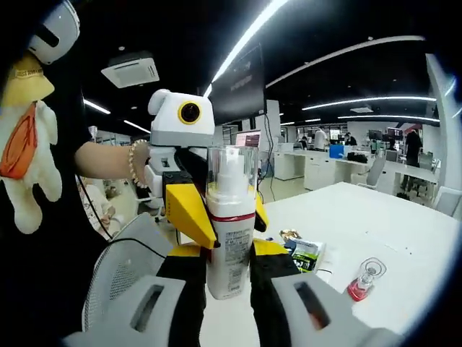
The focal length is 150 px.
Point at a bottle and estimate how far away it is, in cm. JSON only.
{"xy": [233, 165], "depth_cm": 8.1}
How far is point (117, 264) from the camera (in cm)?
18.1
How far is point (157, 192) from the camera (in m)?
0.114
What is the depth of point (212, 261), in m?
0.090
